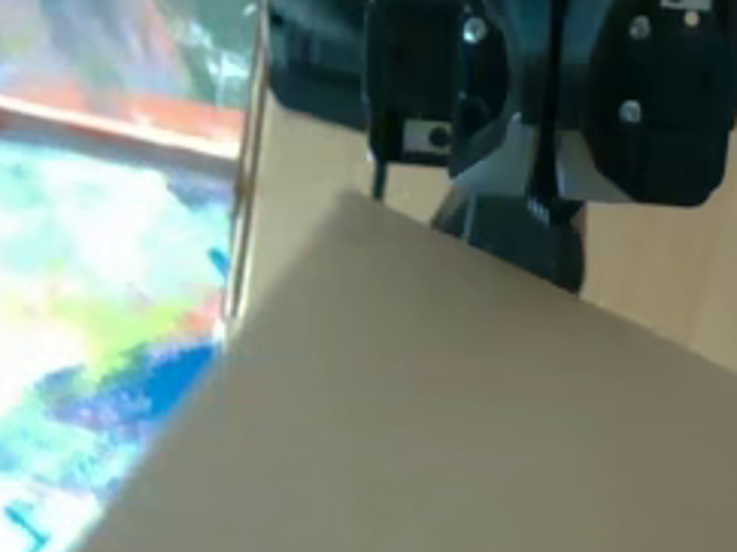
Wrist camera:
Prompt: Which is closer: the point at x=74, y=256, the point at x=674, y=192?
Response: the point at x=674, y=192

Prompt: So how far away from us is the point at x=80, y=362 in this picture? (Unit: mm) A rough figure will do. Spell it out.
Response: one thousand one hundred eighty-one millimetres

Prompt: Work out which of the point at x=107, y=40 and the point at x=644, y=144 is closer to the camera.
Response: the point at x=644, y=144

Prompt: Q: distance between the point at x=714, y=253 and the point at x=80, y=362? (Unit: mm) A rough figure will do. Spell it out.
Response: seven hundred five millimetres

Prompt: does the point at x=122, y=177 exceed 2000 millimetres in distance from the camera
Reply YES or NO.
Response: NO

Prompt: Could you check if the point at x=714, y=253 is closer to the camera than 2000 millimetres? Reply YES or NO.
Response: YES

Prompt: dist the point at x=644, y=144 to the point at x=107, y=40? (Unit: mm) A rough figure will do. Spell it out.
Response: eight hundred eighty-two millimetres

